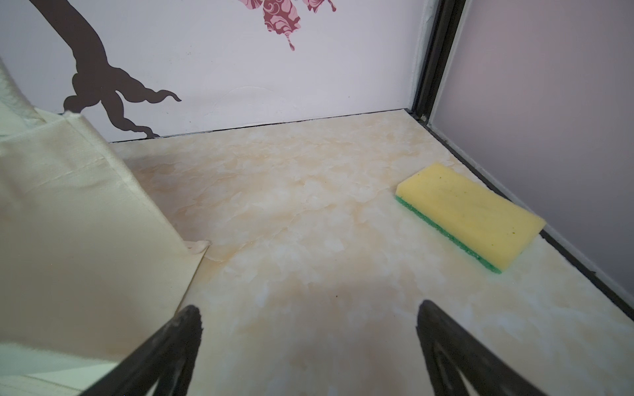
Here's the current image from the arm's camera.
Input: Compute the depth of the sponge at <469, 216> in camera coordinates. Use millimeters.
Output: It's about 223mm away.
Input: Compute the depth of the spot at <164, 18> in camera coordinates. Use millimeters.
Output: It's about 360mm away.
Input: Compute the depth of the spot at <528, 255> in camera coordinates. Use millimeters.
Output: It's about 209mm away.
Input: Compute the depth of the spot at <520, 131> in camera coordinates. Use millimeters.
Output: It's about 306mm away.
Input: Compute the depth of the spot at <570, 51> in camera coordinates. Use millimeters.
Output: It's about 246mm away.
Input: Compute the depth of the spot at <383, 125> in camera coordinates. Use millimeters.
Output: It's about 401mm away.
